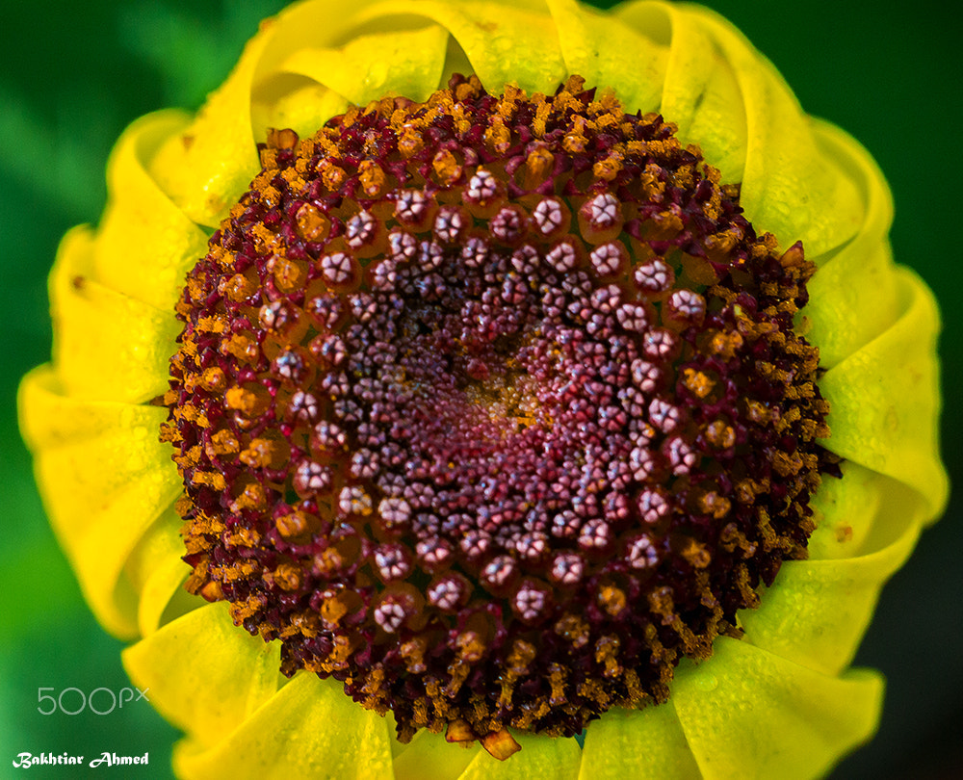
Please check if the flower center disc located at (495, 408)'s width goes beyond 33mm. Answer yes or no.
No.

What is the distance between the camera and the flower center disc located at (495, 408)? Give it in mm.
I'd estimate 48mm.

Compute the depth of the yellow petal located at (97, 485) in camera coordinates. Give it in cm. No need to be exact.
I'd say 5cm.

